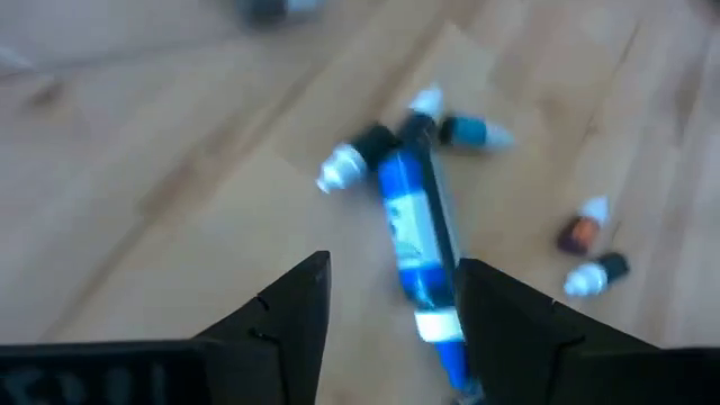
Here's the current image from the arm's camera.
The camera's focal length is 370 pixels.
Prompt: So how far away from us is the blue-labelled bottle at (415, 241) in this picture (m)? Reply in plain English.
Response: It's about 0.177m away.

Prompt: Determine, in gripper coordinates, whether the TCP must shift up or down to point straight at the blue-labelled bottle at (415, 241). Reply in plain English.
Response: Go down.

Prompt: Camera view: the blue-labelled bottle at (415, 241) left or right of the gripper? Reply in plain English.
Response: Looks like right.

